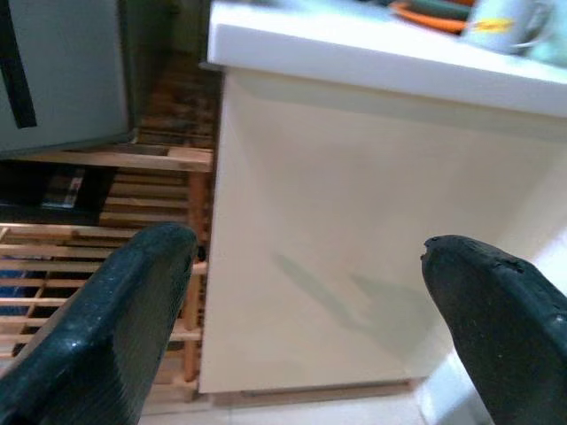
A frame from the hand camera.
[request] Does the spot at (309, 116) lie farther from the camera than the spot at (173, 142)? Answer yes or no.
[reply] no
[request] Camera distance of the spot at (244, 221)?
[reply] 42.9 cm
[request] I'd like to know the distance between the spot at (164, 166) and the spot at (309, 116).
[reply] 17.3 cm
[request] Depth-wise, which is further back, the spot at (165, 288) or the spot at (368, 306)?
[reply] the spot at (368, 306)
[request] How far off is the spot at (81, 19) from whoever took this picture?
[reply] 31.0 cm
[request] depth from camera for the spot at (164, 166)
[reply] 40.3 cm
